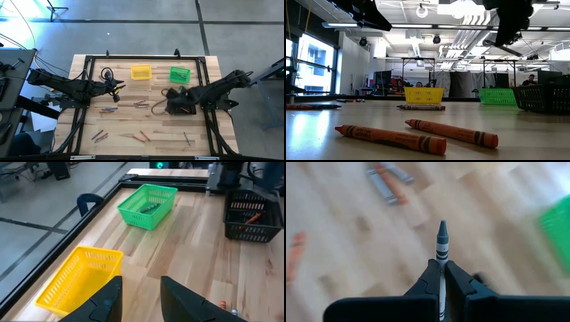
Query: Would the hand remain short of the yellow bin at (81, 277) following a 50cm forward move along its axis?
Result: No
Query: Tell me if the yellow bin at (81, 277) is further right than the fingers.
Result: No
